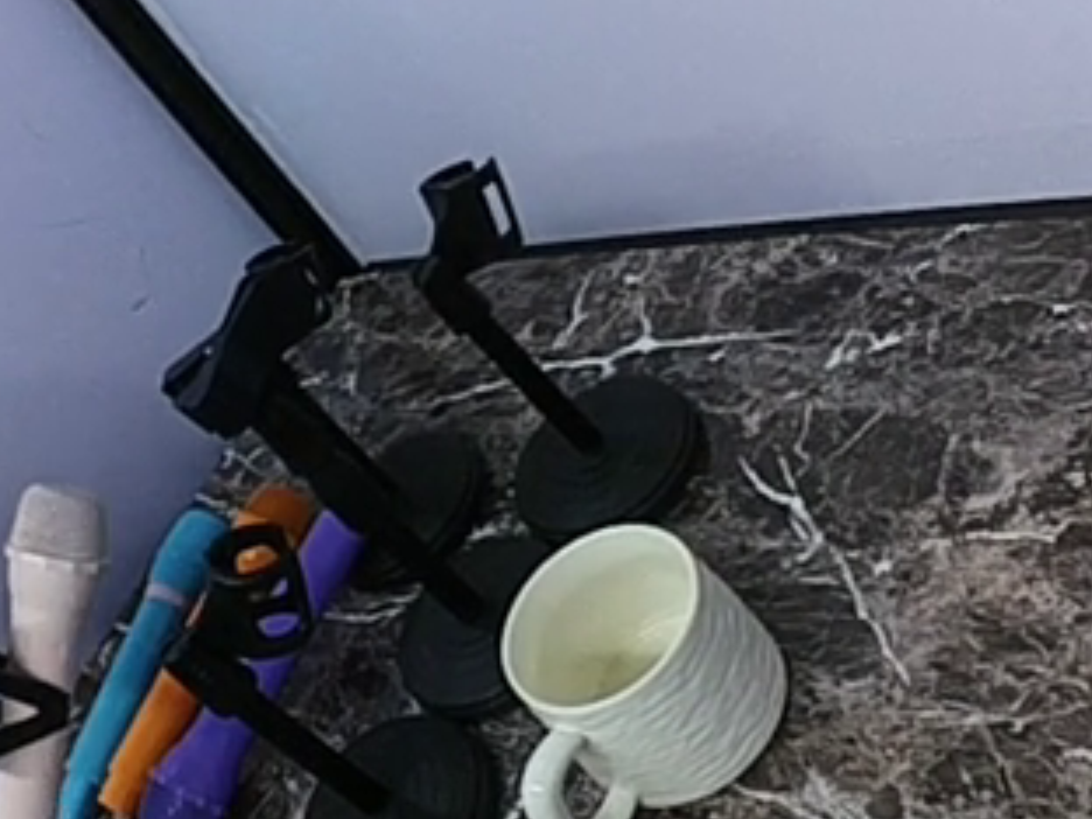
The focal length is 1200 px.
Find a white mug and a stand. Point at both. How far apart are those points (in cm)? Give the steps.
White mug: pixel (666, 670), depth ≈ 44.1 cm
Stand: pixel (621, 446), depth ≈ 64.5 cm
Offset in the image plane ≈ 7.1 cm
Depth offset = 64.5 − 44.1 = 20.4 cm
Total distance = √(offset in the image plane² + depth offset²) = √(7.1² + 20.4²) = 21.6 cm
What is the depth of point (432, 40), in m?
0.777
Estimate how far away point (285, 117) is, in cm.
92.7
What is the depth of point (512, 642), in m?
0.492
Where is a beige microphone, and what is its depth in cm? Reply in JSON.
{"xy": [61, 533], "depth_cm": 49.0}
